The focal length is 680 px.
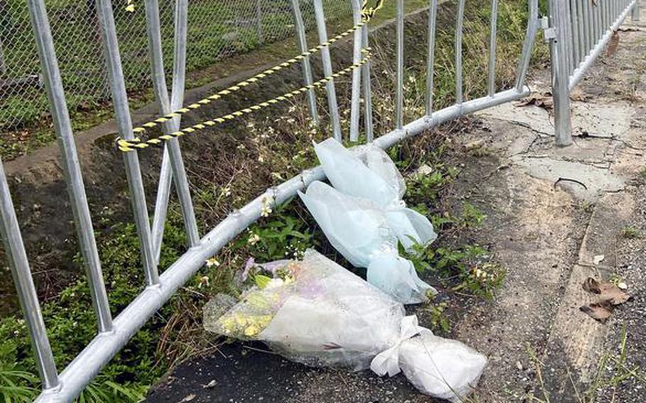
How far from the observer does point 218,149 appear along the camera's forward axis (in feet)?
10.8

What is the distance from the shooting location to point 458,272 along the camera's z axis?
8.52 ft

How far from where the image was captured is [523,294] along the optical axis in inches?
98.0

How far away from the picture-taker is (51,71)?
1591mm

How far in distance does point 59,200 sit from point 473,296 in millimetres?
1619

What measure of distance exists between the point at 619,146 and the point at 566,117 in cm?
34

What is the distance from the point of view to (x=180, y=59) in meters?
2.21

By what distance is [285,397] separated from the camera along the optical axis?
205 cm

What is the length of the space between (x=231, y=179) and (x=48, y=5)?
141 cm

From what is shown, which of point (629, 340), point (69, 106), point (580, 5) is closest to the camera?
point (629, 340)

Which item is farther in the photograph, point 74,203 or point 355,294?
point 355,294

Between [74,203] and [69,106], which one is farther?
[69,106]

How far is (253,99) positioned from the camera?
360cm

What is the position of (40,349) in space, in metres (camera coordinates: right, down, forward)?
(-0.67, 0.35, 1.62)

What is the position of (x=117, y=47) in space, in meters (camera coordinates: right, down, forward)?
(-0.55, -0.41, 1.81)

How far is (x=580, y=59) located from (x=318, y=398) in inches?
121

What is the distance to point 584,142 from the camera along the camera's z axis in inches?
149

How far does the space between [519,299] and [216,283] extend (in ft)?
3.59

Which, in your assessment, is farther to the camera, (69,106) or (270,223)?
(69,106)

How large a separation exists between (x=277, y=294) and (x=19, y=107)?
165 centimetres

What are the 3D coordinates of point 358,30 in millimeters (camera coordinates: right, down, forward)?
(153, -746, 2953)

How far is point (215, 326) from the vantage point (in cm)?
222

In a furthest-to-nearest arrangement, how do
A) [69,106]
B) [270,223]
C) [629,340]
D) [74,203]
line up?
[69,106] → [270,223] → [629,340] → [74,203]
